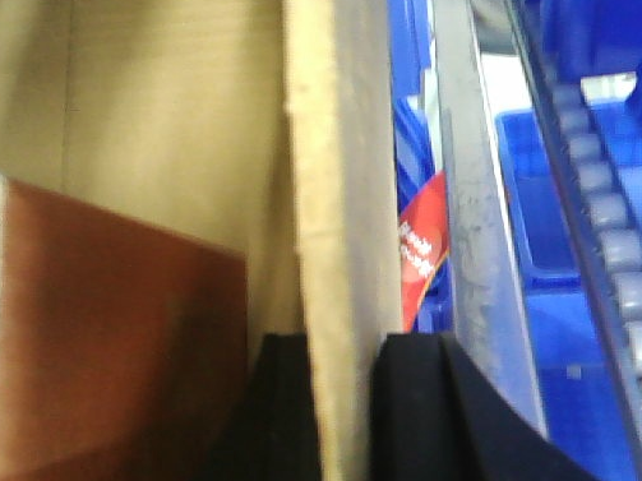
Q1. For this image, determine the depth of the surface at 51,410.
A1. ~12.6 cm.

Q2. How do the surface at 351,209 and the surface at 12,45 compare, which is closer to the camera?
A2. The surface at 351,209.

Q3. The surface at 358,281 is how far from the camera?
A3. ~8.6 cm.

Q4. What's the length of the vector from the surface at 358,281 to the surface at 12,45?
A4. ~29.1 cm.

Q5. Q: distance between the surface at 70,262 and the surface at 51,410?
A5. ~2.8 cm.

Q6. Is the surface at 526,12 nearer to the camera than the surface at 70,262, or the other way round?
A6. The surface at 70,262.

